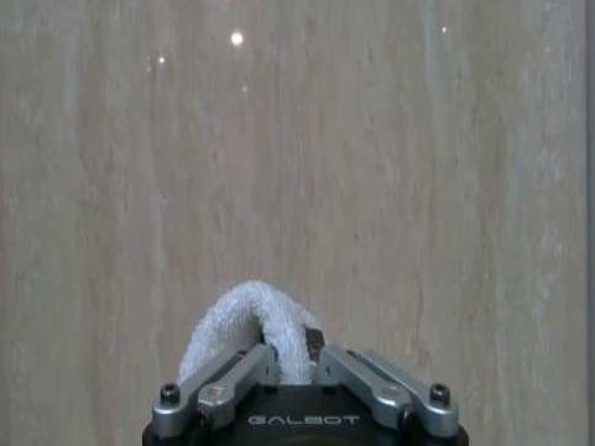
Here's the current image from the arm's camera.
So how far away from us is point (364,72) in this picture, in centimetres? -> I'd estimate 33 cm.
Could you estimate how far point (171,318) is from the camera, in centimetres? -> That's 33 cm.
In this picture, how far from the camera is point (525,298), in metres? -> Somewhere near 0.35 m.
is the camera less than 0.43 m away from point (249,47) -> yep
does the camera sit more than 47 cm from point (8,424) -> nope
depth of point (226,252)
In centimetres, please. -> That's 33 cm.
